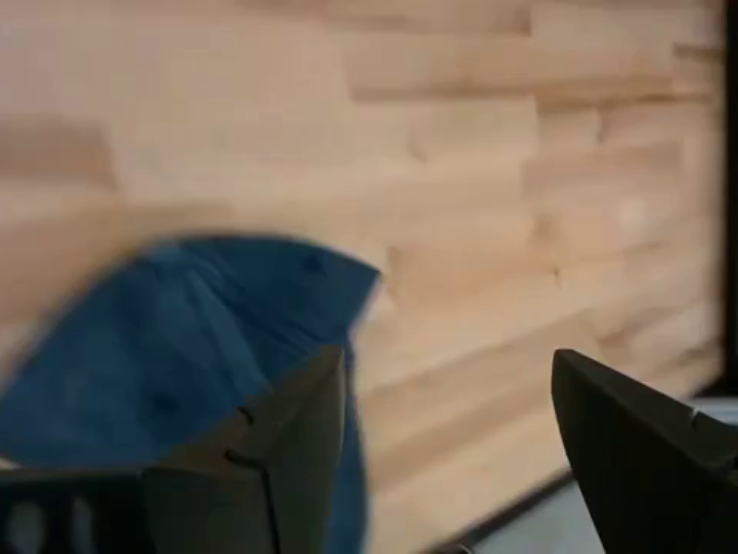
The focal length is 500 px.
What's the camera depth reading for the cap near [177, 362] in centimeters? Approx. 24.7 centimetres.
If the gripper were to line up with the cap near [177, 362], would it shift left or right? Left.
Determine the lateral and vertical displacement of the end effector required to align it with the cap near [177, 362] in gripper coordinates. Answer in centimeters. Left: 12.7 centimetres / down: 6.6 centimetres.
